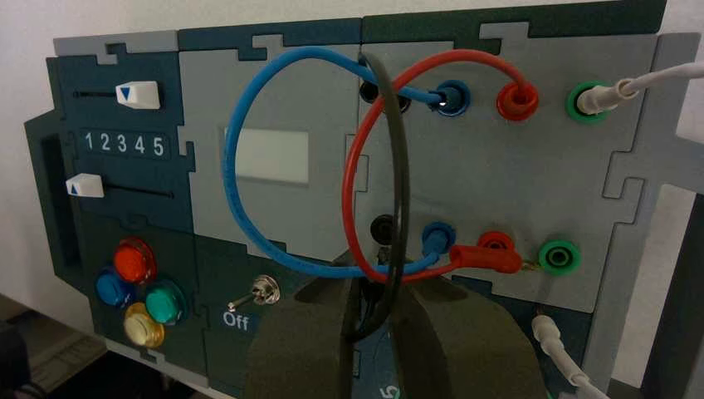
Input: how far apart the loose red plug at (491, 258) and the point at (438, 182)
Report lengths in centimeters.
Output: 4cm
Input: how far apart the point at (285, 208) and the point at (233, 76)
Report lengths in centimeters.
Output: 7cm
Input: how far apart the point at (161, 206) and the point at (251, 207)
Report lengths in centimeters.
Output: 6cm
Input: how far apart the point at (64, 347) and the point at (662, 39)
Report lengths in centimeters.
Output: 207cm
